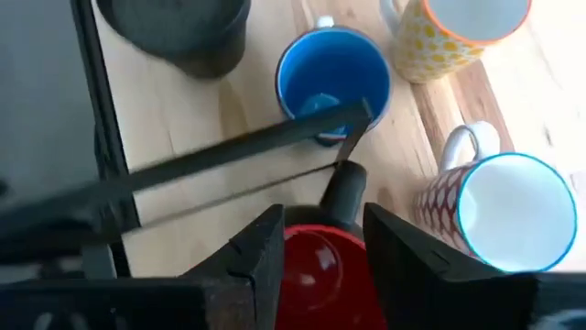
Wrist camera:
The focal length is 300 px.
- After the blue mug at (332,69) and the white handle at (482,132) trade places, the white handle ends up on which side of where it started in the image, right or left?
A: right
B: left
- B: left
- If objects are stored in an array ordered by image column, with index 0 at the left, which gets index 0: the white handle or the blue mug at (332,69)?
A: the white handle
B: the blue mug
- B: the blue mug
- Is a rightward move in the image the correct choice for getting from the blue-edged white mug at (495,205) to the dark mug at (189,32)?
A: no
B: yes
- A: no
- In a y-up frame laid over the photo, is the y component of the offset vector from the white handle toward the blue mug at (332,69) positive or negative?
A: positive
B: negative
- A: positive
- To line up the gripper with the blue-edged white mug at (495,205), which way, right or left, should the gripper be moved in the camera's view?
A: right
B: left
- A: right
